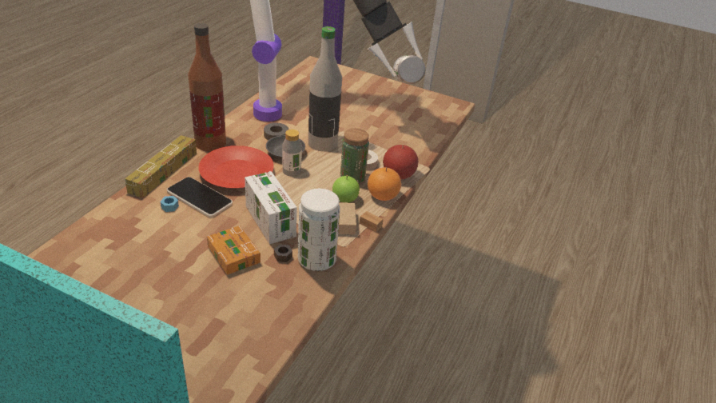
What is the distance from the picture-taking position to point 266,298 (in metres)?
1.12

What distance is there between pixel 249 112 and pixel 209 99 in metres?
0.25

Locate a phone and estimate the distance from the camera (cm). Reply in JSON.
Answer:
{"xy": [200, 197], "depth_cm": 132.9}

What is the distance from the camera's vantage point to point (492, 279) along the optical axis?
8.108ft

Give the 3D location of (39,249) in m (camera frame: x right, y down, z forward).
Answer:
(-0.613, 0.091, 1.178)

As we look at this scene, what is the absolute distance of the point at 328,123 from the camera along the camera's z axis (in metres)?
1.47

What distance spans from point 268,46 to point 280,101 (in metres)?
0.18

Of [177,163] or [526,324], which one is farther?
[526,324]

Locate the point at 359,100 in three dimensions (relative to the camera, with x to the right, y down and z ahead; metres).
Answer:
(0.003, -0.288, 1.747)

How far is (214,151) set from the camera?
1.45m

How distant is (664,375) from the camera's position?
2.16 metres

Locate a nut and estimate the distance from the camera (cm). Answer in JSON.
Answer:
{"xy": [283, 256], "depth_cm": 119.2}

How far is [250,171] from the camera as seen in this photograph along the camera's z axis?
1424 mm

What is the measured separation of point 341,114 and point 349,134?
0.32m

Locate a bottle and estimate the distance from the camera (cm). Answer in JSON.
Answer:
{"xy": [292, 153], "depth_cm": 139.0}

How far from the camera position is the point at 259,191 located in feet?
4.08

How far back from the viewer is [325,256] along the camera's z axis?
1.16 meters

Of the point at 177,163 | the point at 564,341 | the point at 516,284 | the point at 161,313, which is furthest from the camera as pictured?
the point at 516,284

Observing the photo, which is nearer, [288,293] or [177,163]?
[288,293]

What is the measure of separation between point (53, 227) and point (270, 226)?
5.539 feet
